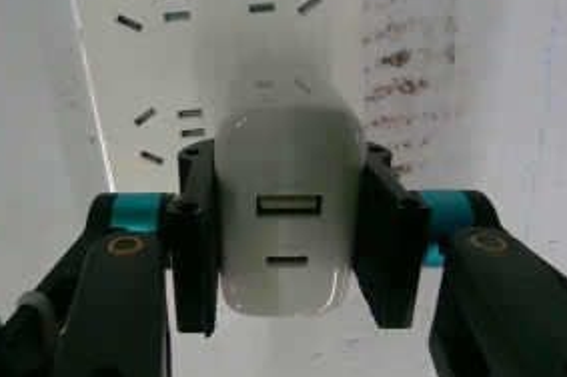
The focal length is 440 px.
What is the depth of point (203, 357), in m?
0.206
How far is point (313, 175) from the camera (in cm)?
9.3
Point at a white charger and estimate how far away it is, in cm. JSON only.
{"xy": [289, 141], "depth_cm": 9.0}
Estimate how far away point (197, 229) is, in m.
0.080
